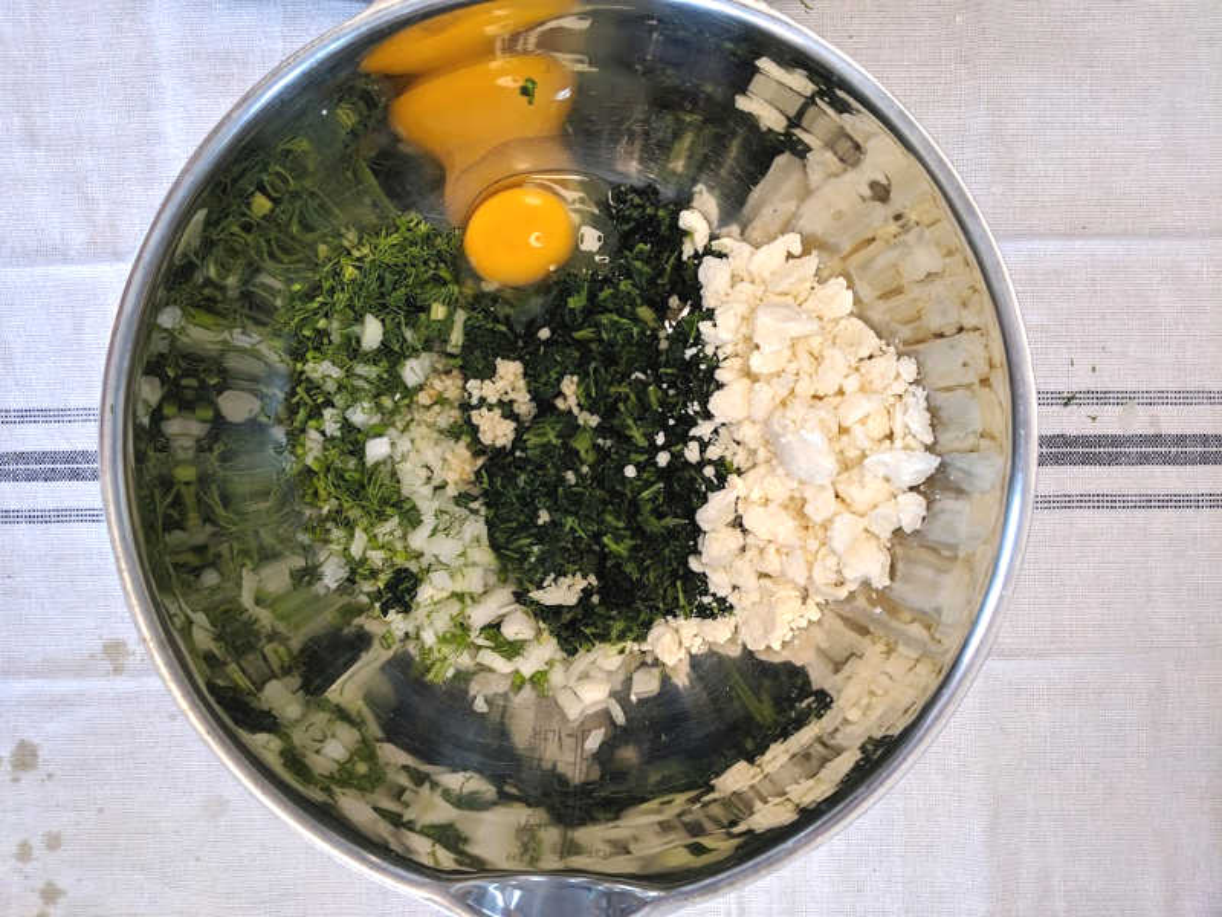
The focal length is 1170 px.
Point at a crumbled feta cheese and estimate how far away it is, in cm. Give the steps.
Location: (798, 448)
Endpoints: (779, 647), (801, 240)
Size in pixels = √((801 - 779)² + (647 - 240)²) = 408 px
Actual size ≈ 13.5 cm
Depth = focal length × actual size / size in pixels = 1170 × 13.5 / 408 = 38.7 cm
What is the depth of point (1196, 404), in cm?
44.1
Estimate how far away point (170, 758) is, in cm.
44.7
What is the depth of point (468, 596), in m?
0.422
